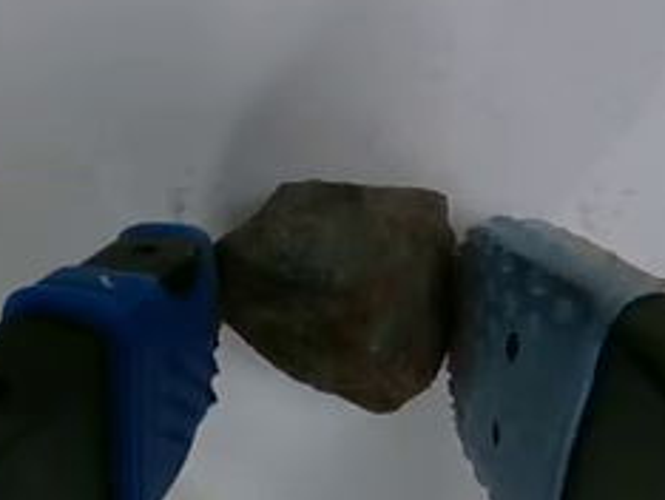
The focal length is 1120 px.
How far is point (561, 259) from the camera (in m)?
0.117
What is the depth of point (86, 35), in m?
0.112
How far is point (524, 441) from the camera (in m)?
0.120
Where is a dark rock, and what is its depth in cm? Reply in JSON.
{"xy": [339, 271], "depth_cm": 12.7}
